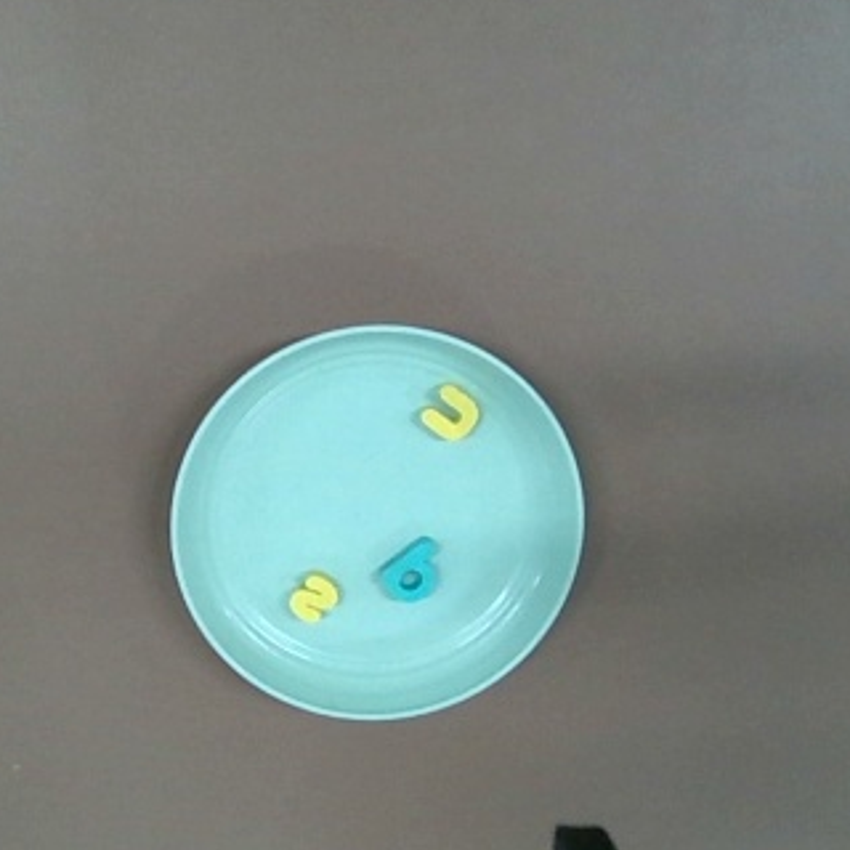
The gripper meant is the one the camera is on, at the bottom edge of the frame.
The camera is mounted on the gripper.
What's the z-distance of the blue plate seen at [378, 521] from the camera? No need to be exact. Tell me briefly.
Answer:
51 cm or so.
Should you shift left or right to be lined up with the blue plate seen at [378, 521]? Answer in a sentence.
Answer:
I'd say right.
